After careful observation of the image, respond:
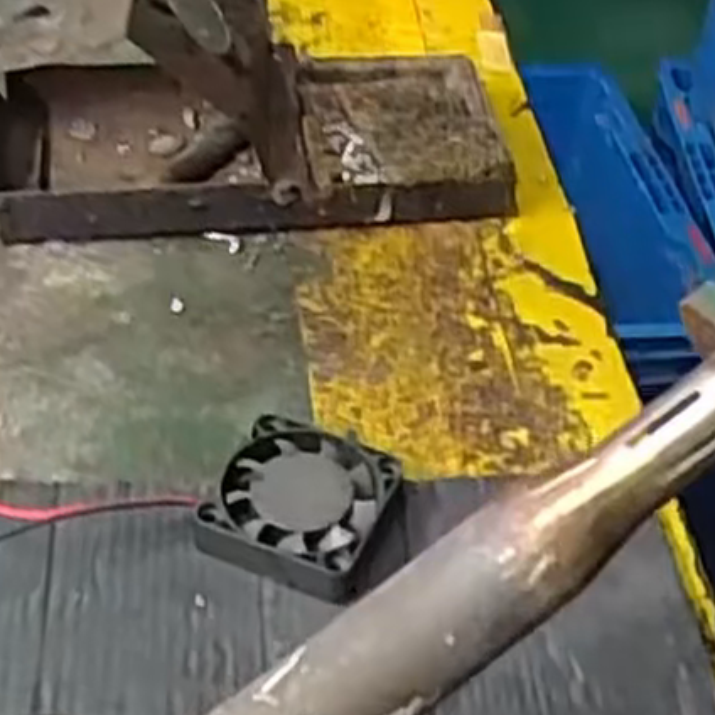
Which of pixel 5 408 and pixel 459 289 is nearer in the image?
pixel 5 408

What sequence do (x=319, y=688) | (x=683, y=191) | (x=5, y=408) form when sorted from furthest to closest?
(x=683, y=191) > (x=5, y=408) > (x=319, y=688)

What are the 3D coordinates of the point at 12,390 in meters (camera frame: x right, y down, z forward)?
(-0.092, 0.009, 0.341)

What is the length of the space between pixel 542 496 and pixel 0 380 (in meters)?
0.190

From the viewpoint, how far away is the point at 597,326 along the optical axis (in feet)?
1.212

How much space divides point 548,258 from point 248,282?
9.4cm

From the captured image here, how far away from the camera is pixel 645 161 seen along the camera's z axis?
3.766 ft

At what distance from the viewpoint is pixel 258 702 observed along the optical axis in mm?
202

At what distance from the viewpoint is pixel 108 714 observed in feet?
0.889

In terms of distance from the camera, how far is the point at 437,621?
0.197 meters

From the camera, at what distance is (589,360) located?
0.359 metres

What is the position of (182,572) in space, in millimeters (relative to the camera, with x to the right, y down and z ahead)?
(-41, 50, 298)

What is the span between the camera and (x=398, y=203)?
1.279 ft

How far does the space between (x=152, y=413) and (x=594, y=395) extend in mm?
121

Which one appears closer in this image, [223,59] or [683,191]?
[223,59]

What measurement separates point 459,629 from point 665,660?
106 millimetres

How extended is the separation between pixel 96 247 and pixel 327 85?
100 mm

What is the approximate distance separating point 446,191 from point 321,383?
0.259 feet

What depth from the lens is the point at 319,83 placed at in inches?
16.76

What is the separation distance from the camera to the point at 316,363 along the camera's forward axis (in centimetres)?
35.5

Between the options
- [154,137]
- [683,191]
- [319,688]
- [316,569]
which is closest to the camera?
[319,688]

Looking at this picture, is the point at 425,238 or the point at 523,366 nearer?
the point at 523,366

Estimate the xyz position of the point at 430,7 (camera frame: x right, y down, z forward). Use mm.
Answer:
(29, -139, 493)
